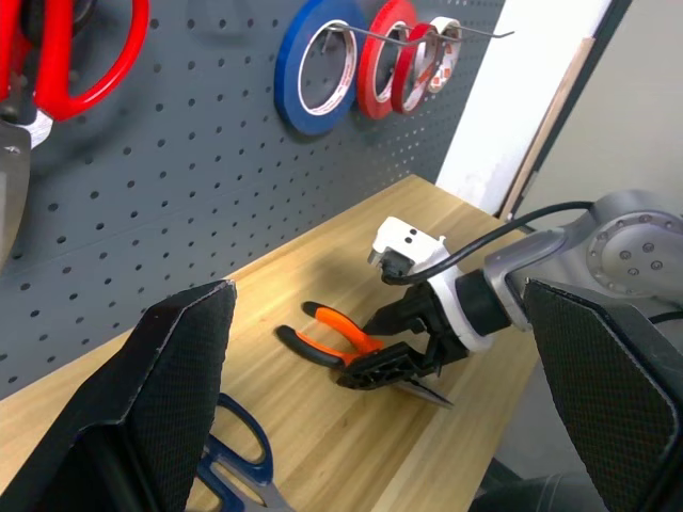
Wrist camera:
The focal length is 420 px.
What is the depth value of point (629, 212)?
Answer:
237 millimetres
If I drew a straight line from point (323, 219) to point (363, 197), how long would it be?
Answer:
84 millimetres
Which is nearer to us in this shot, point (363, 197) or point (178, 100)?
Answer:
point (178, 100)
